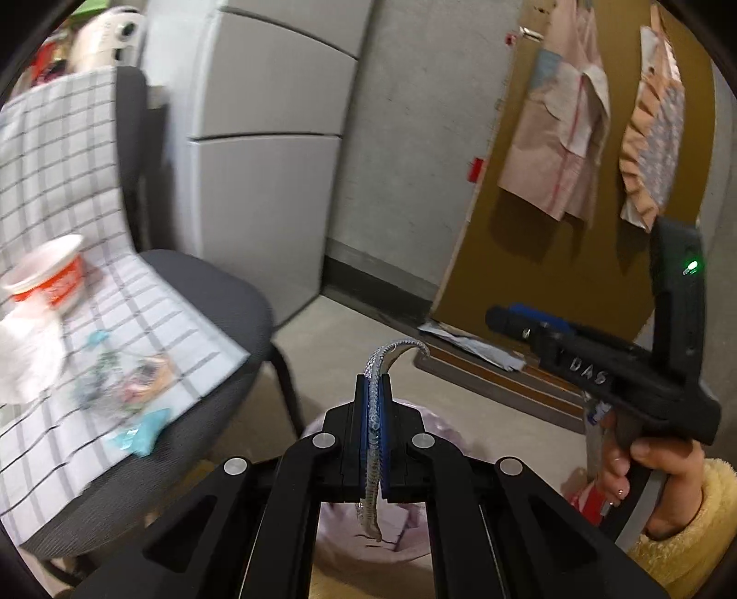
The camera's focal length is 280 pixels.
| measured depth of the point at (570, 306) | 28.4 inches. |
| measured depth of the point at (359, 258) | 40.5 inches. |
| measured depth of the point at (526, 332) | 6.2 inches. |
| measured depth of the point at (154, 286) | 10.2 inches. |
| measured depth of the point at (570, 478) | 23.8 inches. |
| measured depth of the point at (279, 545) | 1.6 inches. |
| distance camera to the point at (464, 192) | 30.2 inches. |
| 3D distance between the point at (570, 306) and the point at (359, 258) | 29.6 inches. |
